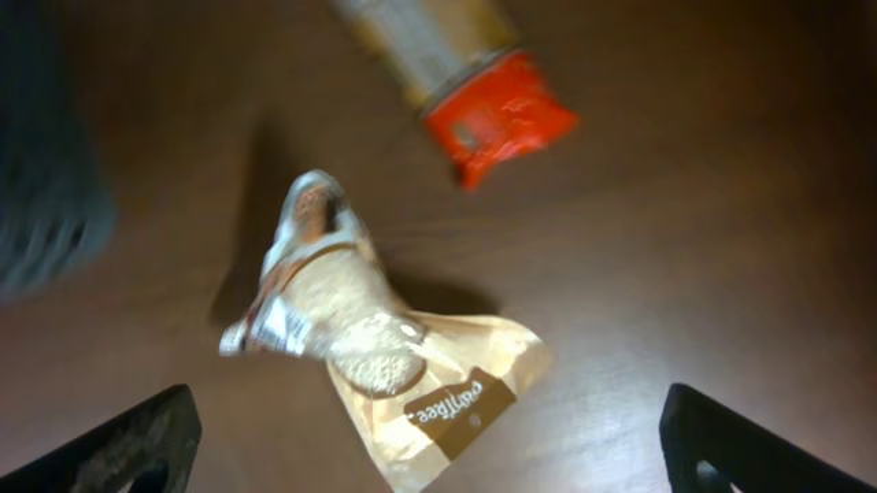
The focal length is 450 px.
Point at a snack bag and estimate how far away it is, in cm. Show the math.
Location: (430, 371)
Opposite edges: (265, 259), (484, 428)
Size in the image = sqrt((484 - 265)^2 + (428 - 259)^2) = 277 px
Actual size ≈ 19.7 cm
Distance = focal length * actual size / size in the image = 450 * 19.7 / 277 = 32.0 cm
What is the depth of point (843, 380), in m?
0.371
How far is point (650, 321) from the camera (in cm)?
36.0
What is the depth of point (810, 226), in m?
0.364
